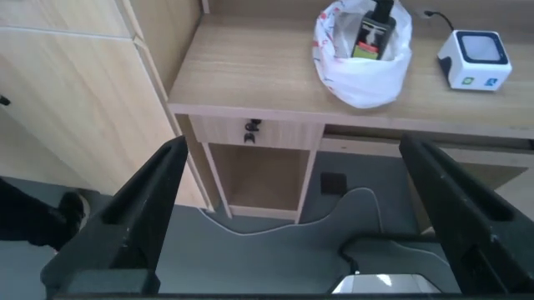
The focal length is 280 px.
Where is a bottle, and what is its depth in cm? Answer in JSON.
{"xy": [377, 27], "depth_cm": 53.1}
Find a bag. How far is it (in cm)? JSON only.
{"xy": [364, 80], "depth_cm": 47.8}
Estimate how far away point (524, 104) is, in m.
0.55
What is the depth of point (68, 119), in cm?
70.8
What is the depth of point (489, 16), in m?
0.74
